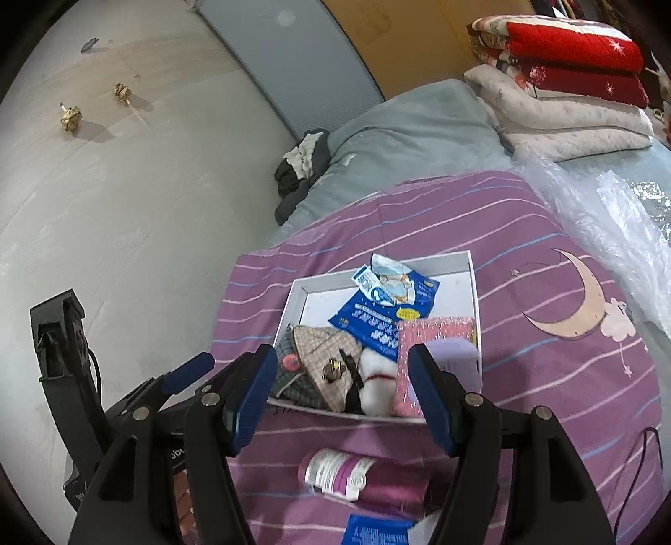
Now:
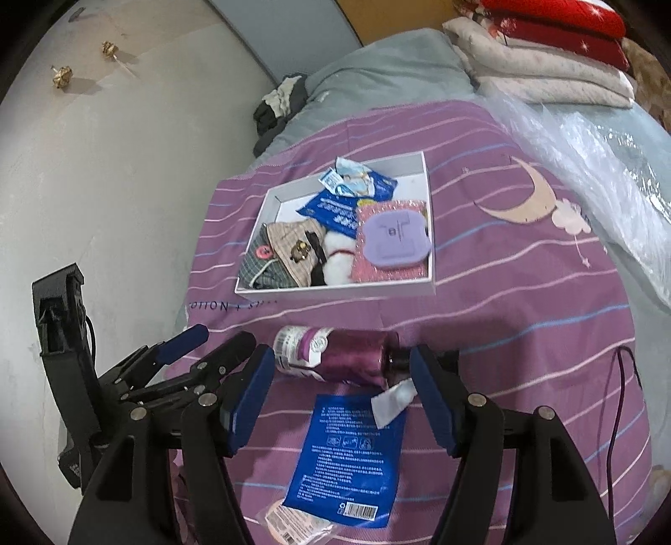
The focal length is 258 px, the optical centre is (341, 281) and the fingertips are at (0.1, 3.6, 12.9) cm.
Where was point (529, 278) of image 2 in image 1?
[575, 403]
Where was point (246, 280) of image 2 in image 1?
[272, 391]
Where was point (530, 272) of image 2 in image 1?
[576, 396]
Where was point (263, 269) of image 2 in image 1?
[292, 382]
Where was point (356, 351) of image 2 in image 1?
[395, 486]
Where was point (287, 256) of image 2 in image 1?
[318, 374]
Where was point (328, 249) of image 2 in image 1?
[365, 372]
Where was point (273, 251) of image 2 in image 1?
[302, 363]
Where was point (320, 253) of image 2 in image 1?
[356, 376]
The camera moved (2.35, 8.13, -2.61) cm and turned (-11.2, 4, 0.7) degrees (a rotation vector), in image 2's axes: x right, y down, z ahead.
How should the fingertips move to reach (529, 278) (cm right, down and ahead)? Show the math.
Match in image 1: (575, 403)
Lens distortion: too large to triangulate
Estimated depth ~ 19.3 cm
Right of the camera ~ 17.5 cm
Down from the camera ~ -0.3 cm
From the fingertips = (right, down, depth) - fingertips = (17.5, -0.3, 19.3) - (0.1, 3.6, 12.9) = (17.4, -3.9, 6.4) cm
Between the fingers? no
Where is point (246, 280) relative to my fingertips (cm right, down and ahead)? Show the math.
Match in image 1: (272, 391)
Lens distortion: too large to triangulate
Estimated depth ~ 33.4 cm
Right of the camera ~ -12.9 cm
Down from the camera ~ -0.1 cm
From the fingertips = (right, down, depth) - fingertips = (-12.9, -0.1, 33.4) - (0.1, 3.6, 12.9) = (-13.0, -3.7, 20.5) cm
Between the fingers? no
